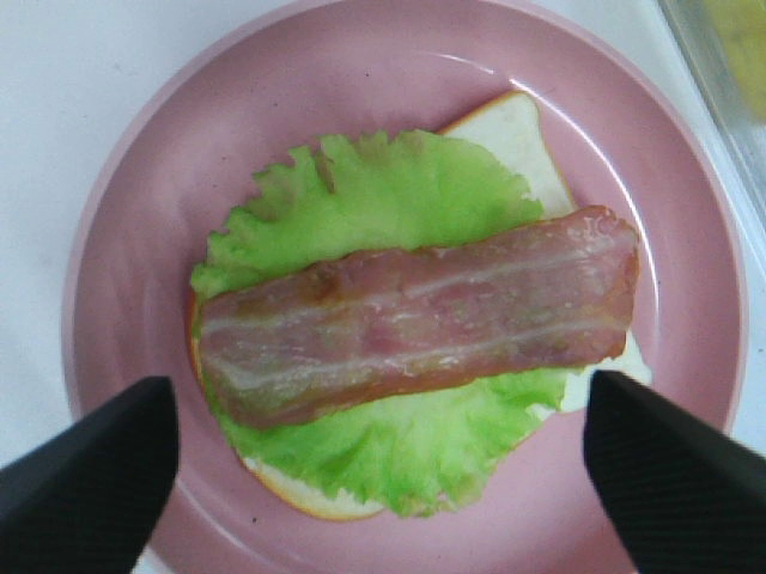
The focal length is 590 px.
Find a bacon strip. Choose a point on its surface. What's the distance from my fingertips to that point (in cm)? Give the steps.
Where the fingertips would meet: at (380, 416), depth ≈ 12.1 cm
Bacon strip: at (368, 325), depth ≈ 16.0 cm
Forward = object depth − fingertip depth = 16.0 − 12.1 = 3.9 cm
Right of the fingertips ≈ -0.3 cm
Down from the fingertips ≈ -1.4 cm
Total distance = √(forward² + right² + down²) = √(3.9² + (-0.3)² + (-1.4)²) = 4.2 cm
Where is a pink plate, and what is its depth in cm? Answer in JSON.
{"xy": [350, 68], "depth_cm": 18.7}
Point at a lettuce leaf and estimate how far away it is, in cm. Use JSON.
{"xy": [421, 453], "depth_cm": 18.1}
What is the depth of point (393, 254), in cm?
16.8
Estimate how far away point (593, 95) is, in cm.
19.3
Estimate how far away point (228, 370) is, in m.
0.160
